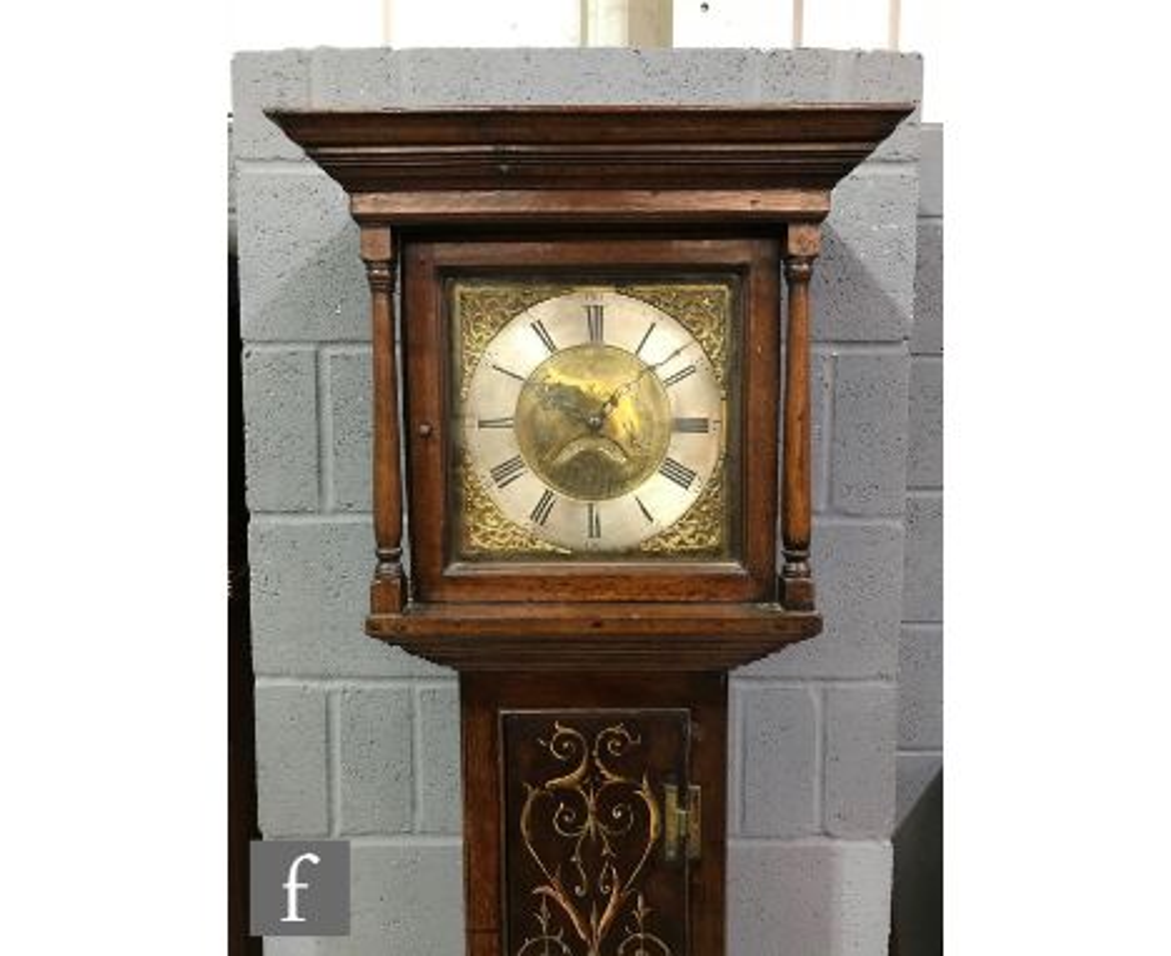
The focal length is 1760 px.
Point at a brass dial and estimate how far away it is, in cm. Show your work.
Position in the image: (594, 421)
Edges: (534, 306), (654, 534)
Size in the image = sqrt((654 - 534)**2 + (534 - 306)**2) = 258 px
Actual size ~ 27.6 cm
Distance = focal length * actual size / size in the image = 1760 * 27.6 / 258 = 188.3 cm
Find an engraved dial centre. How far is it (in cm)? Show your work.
Position in the image: (594, 421)
Edges: (524, 386), (661, 459)
Size in the image = sqrt((661 - 524)**2 + (459 - 386)**2) = 155 px
Actual size ~ 16.7 cm
Distance = focal length * actual size / size in the image = 1760 * 16.7 / 155 = 189.6 cm
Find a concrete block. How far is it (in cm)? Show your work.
Position in the image: (574, 76)
Edges: (399, 76), (754, 76)
Size in the image = 754 - 399 = 355 px
Actual size ~ 42.4 cm
Distance = focal length * actual size / size in the image = 1760 * 42.4 / 355 = 210.2 cm
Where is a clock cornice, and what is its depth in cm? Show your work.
Position in the image: (594, 158)
Edges: (314, 158), (909, 113)
Size in the image = sqrt((909 - 314)**2 + (158 - 113)**2) = 597 px
Actual size ~ 60.7 cm
Distance = focal length * actual size / size in the image = 1760 * 60.7 / 597 = 178.9 cm
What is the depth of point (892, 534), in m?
2.179
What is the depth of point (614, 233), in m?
1.853
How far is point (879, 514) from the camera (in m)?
2.176
